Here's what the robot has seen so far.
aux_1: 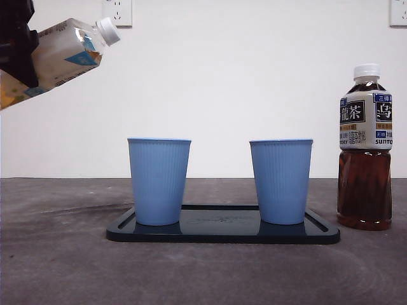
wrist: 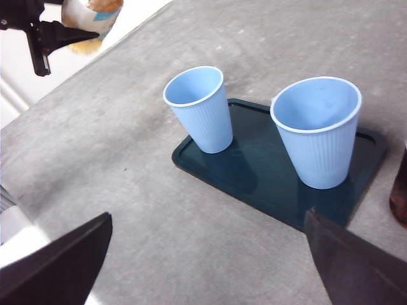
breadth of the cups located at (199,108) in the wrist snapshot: 7 cm.
